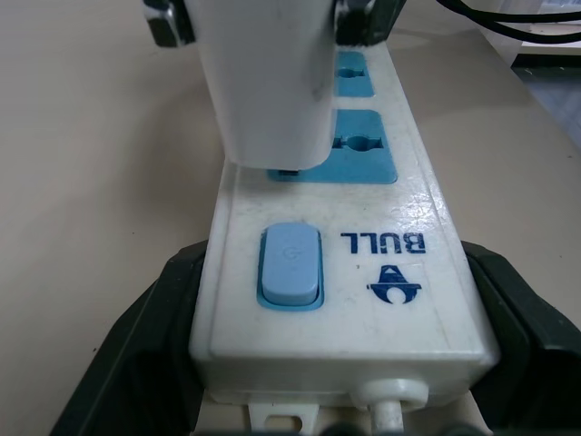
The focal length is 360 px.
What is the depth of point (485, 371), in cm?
6.8
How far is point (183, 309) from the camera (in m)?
0.07
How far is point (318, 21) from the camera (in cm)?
5.6
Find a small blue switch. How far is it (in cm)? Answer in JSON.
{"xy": [291, 249], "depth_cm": 7.6}
